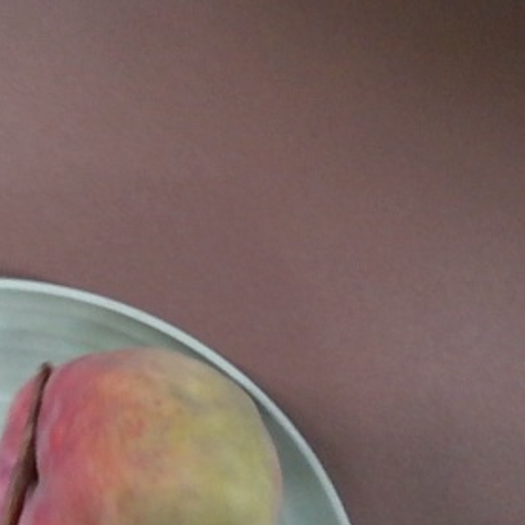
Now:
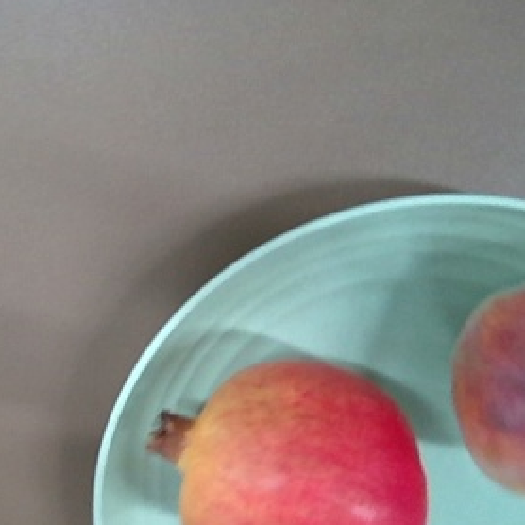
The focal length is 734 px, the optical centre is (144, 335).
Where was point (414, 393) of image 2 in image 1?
out of view
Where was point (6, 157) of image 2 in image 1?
out of view
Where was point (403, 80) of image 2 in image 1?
[13, 167]
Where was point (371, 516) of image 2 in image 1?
out of view
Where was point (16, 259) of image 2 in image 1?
out of view
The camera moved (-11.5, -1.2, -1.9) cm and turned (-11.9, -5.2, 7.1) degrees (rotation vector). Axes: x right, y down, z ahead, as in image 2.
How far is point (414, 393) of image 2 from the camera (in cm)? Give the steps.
Match in image 1: out of view, so can't triangulate
Estimated depth ≈ 26.4 cm
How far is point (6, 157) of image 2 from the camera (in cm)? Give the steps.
Match in image 1: out of view, so can't triangulate
Estimated depth ≈ 25.3 cm
